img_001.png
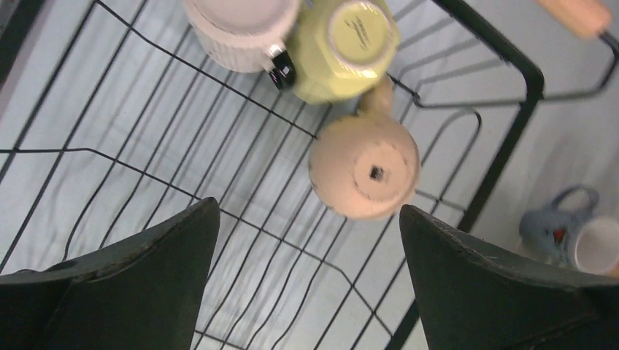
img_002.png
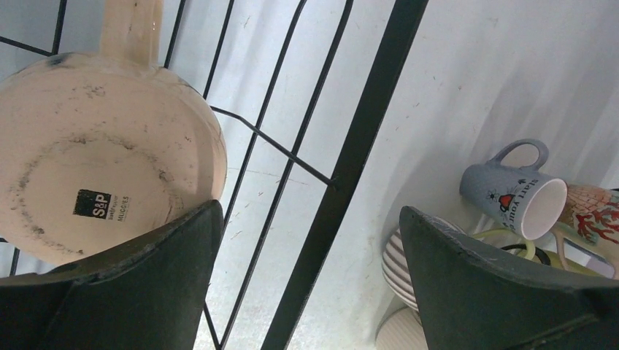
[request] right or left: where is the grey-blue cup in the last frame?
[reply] right
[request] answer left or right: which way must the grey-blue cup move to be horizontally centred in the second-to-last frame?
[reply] left
